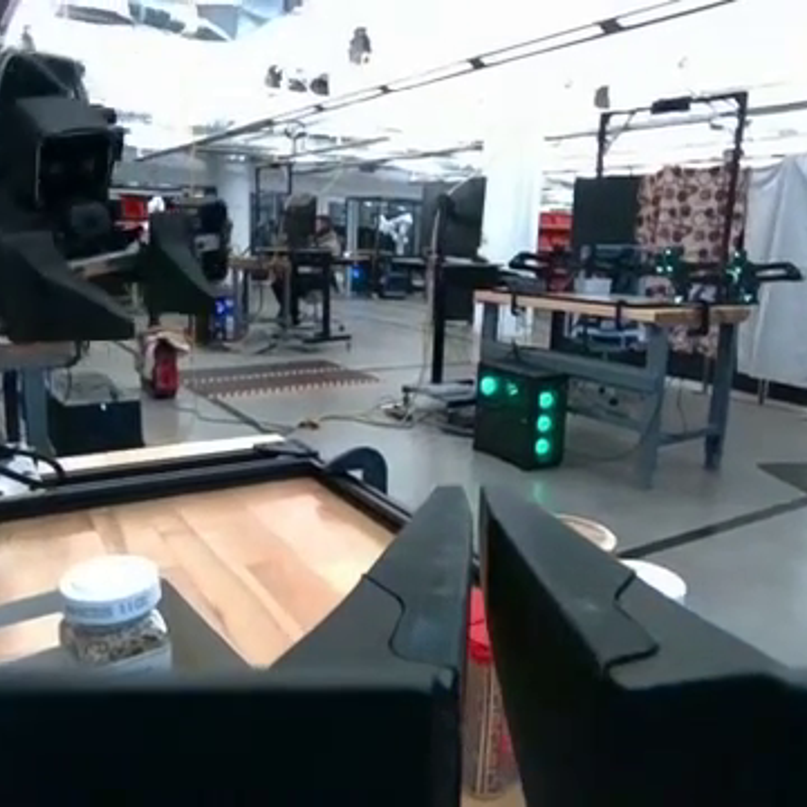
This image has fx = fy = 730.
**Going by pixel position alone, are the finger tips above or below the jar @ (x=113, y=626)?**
above

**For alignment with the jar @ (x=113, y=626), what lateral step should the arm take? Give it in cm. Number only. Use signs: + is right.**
-13.5

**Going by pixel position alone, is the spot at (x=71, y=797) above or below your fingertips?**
below

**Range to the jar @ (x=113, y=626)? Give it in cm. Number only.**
32.1

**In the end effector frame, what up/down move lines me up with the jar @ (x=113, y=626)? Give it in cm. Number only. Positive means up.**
-14.9

